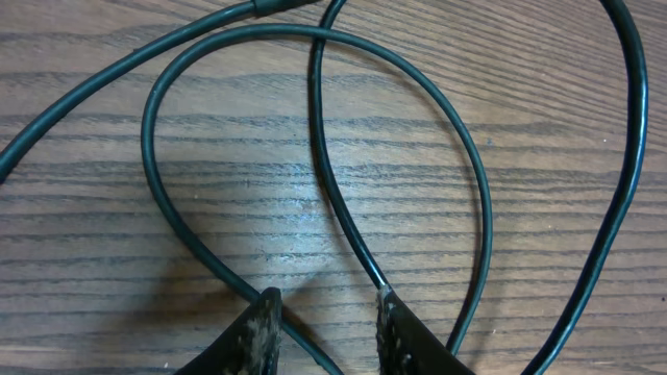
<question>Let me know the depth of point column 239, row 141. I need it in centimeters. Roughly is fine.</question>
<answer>13cm.</answer>
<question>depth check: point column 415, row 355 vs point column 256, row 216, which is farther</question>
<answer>Point column 256, row 216.</answer>
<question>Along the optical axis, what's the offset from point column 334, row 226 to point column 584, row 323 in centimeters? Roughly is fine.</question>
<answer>3cm.</answer>
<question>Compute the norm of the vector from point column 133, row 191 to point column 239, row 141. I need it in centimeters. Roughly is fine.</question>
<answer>4cm.</answer>
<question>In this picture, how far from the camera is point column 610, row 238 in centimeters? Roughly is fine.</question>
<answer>12cm.</answer>
